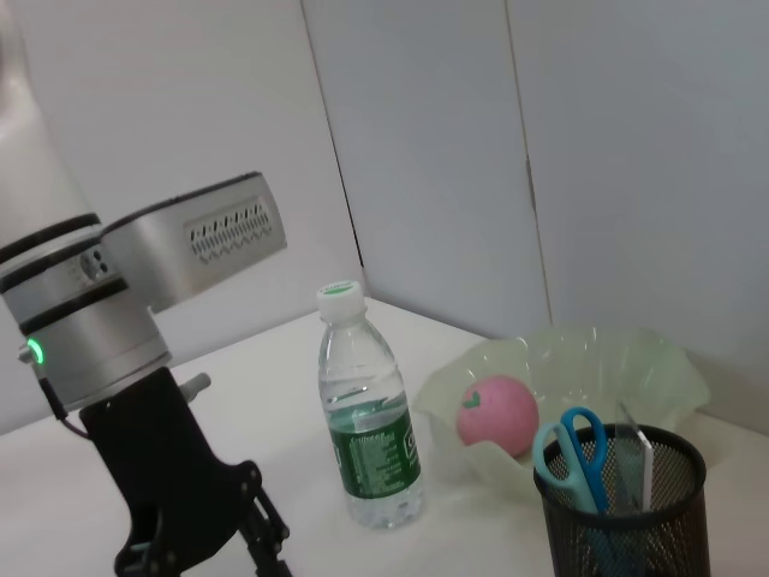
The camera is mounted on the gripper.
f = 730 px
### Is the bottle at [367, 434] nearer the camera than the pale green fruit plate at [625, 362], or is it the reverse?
The bottle.

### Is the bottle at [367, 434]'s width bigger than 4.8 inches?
No.

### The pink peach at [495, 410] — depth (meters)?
0.554 meters.

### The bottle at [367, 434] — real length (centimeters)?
18.1 centimeters.

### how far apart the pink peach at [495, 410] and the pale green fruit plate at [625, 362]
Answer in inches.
5.1 inches.

